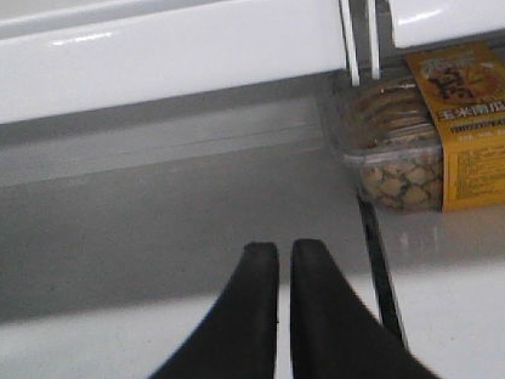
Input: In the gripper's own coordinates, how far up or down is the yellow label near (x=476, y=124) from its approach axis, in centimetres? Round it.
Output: Go 8cm down.
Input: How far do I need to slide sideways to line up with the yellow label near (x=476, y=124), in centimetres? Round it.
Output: Just about 15cm to the right.
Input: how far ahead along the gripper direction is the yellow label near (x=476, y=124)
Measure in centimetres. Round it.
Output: Roughly 33cm.
